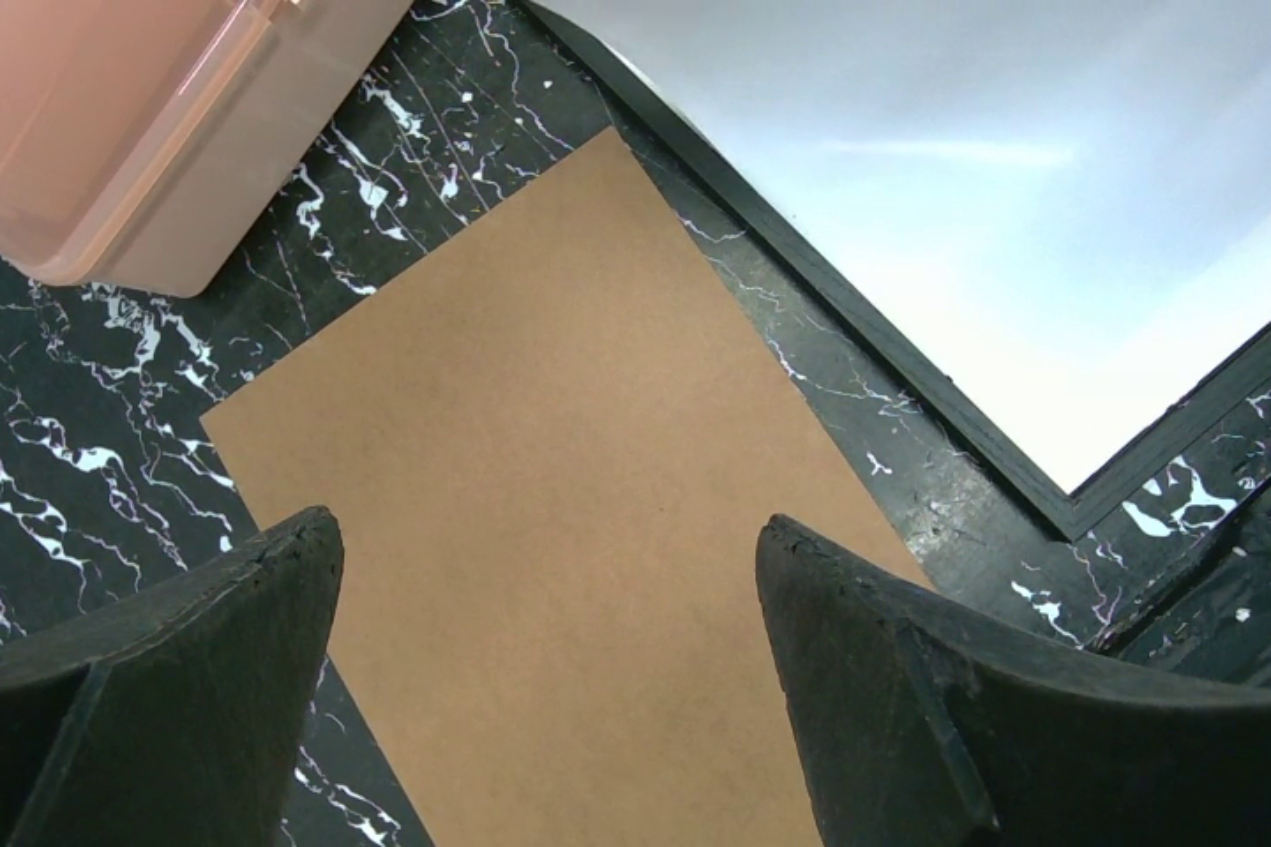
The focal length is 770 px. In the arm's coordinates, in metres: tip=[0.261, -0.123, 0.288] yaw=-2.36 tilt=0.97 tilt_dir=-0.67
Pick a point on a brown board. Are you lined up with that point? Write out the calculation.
Brown board: at (542, 424)
Going straight down, the gripper lands at: (634, 502)
Error right in the picture ≈ -0.051 m
Error up in the picture ≈ 0.042 m
Picture right, in the arm's axes = (cos(yaw), sin(yaw)) = (cos(-2.36), sin(-2.36)) = (-0.710, -0.704)
Picture up, in the arm's axes = (-sin(yaw), cos(yaw)) = (0.704, -0.710)
Move = error right × picture right + error up × picture up = -0.051 × (-0.710, -0.704) + 0.042 × (0.704, -0.710) = (0.066, 0.006) m
Target = tip + move = (0.261, -0.123) + (0.066, 0.006) = (0.327, -0.117) m
Distance to move = √(0.066² + 0.006²) = 0.066 m
Lined up (within 0.02 m)? 0.066 ≥ 0.02, so no
